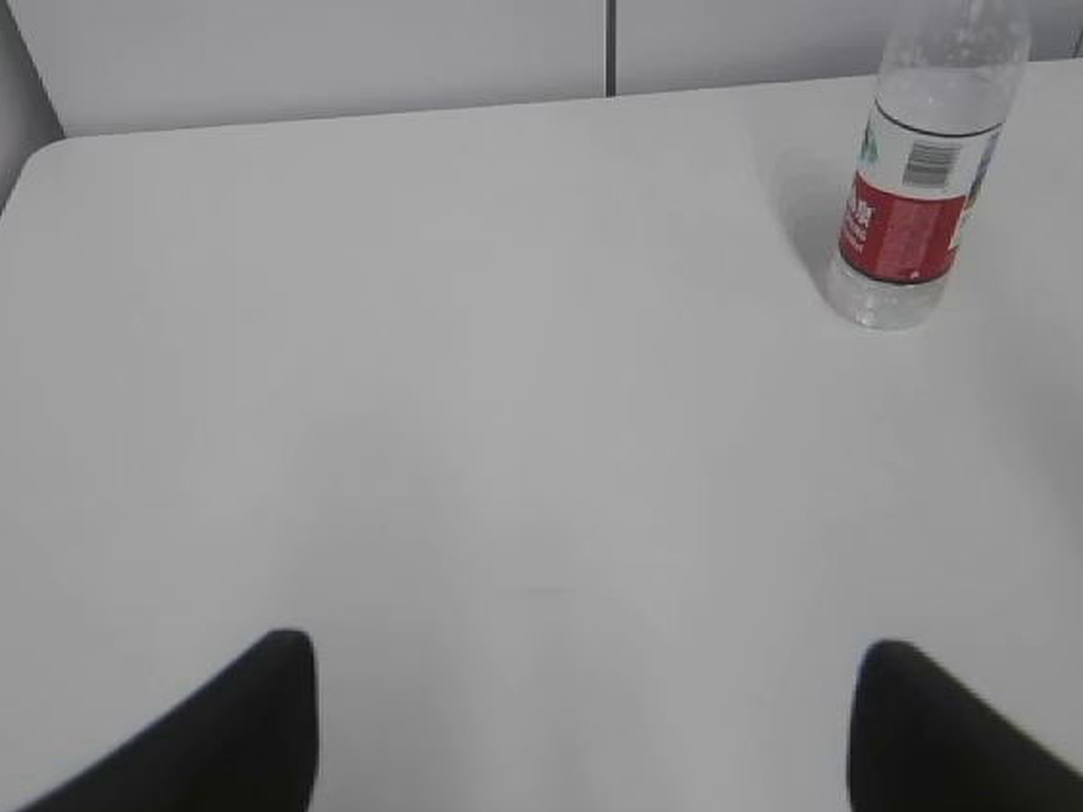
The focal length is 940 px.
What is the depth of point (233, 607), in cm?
39.9
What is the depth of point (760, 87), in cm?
69.2
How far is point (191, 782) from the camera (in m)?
0.09
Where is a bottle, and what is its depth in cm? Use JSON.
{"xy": [957, 52], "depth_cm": 41.1}
